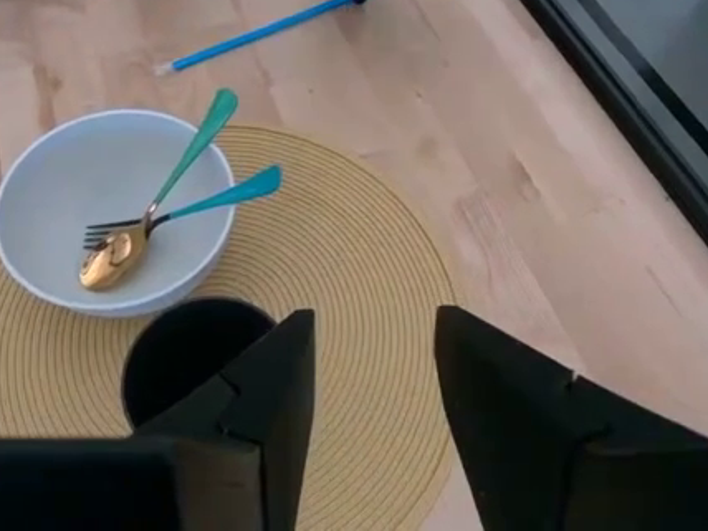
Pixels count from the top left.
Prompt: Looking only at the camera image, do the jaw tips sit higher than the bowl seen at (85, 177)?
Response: no

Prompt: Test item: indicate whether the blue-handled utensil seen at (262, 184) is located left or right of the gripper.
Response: left

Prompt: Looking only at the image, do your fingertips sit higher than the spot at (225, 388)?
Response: yes

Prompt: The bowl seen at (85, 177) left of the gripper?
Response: yes

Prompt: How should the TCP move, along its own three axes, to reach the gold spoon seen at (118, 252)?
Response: left by 153 millimetres, down by 86 millimetres, forward by 245 millimetres

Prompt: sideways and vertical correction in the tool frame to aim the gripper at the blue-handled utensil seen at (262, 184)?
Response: left by 48 millimetres, down by 31 millimetres

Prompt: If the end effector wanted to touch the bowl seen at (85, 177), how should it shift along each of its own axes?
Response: left by 182 millimetres, down by 40 millimetres, forward by 277 millimetres

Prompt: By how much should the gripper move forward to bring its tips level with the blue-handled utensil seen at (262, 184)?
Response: roughly 223 millimetres

